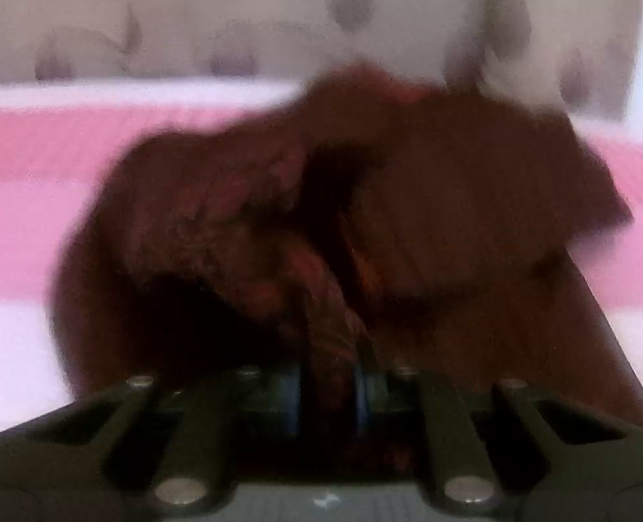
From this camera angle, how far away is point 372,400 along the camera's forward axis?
0.099 meters

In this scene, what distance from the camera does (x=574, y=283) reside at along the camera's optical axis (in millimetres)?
283

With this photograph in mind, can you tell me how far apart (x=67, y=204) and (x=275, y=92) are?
0.278 meters

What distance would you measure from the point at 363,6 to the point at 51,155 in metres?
0.369

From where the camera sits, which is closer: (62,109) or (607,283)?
(607,283)

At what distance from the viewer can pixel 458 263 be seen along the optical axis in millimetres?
253

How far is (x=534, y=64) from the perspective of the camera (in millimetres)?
516

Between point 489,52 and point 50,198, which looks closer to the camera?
point 50,198

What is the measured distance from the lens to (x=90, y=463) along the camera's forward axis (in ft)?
0.209

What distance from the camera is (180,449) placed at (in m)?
0.071

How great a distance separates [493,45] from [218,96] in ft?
1.056

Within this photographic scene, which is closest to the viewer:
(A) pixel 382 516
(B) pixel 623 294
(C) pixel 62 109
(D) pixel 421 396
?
(A) pixel 382 516

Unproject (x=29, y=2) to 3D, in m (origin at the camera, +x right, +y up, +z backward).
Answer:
(-0.368, 0.315, -0.474)

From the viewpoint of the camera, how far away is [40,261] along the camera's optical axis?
1.010ft

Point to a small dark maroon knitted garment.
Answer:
(332, 211)

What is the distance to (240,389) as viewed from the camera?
0.097 m

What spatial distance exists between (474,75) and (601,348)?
411 millimetres

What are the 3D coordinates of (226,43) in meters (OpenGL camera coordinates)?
(-0.111, 0.252, -0.528)
